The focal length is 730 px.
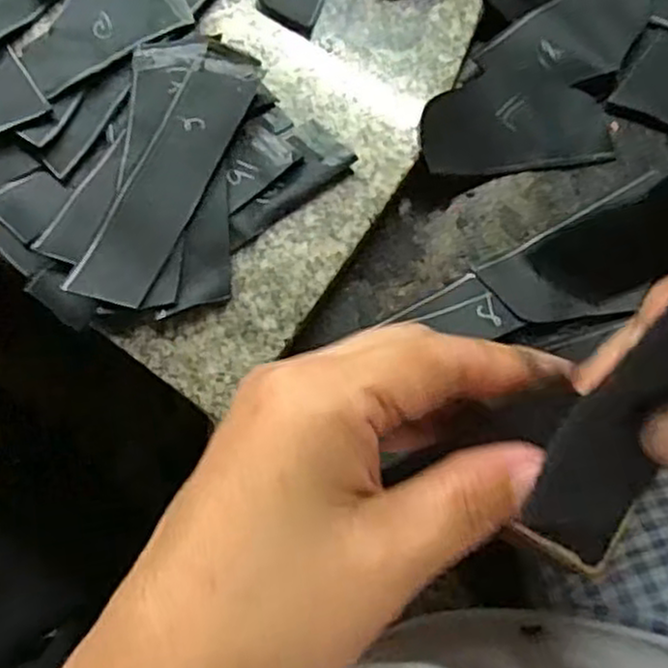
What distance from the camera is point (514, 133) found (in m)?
0.324

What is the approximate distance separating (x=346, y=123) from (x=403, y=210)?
0.150ft

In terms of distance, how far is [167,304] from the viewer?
27.9 cm

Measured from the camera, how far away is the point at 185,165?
287 mm

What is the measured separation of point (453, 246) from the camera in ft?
1.041

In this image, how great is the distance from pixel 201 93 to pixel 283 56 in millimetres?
46

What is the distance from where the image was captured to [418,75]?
0.312 metres

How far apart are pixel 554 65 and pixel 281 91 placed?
0.410 feet

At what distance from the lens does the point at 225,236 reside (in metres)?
0.289

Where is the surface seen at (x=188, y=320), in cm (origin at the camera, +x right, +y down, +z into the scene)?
(-5.8, -0.6, 28.7)

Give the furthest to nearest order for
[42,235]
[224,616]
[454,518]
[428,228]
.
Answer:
[428,228]
[42,235]
[454,518]
[224,616]

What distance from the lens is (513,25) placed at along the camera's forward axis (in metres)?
0.329

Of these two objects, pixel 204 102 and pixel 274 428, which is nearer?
pixel 274 428

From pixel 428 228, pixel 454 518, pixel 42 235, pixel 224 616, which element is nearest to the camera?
pixel 224 616

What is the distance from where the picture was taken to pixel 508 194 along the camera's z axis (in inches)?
12.74

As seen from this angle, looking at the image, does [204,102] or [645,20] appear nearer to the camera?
[204,102]

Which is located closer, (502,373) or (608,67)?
(502,373)

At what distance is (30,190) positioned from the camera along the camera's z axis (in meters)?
0.290

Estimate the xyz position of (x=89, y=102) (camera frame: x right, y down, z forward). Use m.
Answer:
(-0.104, -0.098, 0.294)

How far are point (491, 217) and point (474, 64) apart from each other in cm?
7.1

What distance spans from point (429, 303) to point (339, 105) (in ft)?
0.306

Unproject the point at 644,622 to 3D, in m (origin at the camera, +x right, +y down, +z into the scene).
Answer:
(0.178, 0.164, 0.458)

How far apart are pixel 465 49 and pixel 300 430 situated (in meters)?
0.219
